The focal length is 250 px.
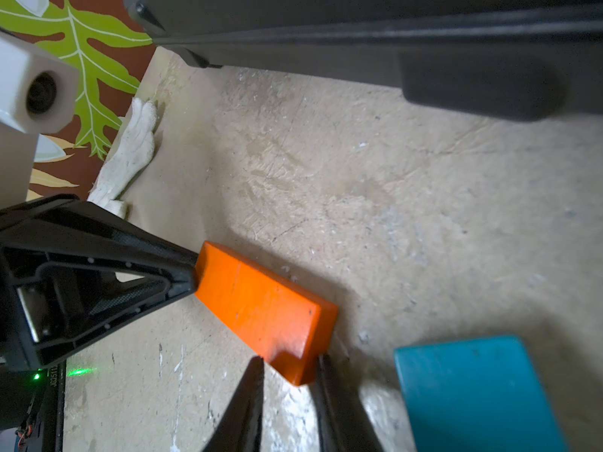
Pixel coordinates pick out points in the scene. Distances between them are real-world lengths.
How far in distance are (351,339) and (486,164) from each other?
72 millimetres

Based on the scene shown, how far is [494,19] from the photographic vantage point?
52 millimetres

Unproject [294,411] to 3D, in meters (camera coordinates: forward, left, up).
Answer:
(0.103, 0.003, -0.070)

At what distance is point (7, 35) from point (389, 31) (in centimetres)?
14.3

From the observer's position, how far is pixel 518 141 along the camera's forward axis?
82 millimetres

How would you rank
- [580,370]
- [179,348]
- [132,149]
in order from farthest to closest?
[132,149], [179,348], [580,370]

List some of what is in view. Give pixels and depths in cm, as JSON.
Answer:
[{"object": "blue block", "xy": [475, 391], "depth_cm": 6.4}]

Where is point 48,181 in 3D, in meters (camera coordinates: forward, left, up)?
(0.437, 0.465, 0.076)

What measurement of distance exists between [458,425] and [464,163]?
72 millimetres

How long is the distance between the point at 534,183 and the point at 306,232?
0.262ft

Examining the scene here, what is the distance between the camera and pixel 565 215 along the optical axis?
72 millimetres

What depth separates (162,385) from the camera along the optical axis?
16.2 centimetres

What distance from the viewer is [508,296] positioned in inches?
2.93

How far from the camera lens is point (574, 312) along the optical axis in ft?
0.220

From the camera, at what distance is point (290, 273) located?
0.122m

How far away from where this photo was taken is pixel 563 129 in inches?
3.00

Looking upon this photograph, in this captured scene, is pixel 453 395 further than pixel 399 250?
No

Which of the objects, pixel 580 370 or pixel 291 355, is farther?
pixel 291 355
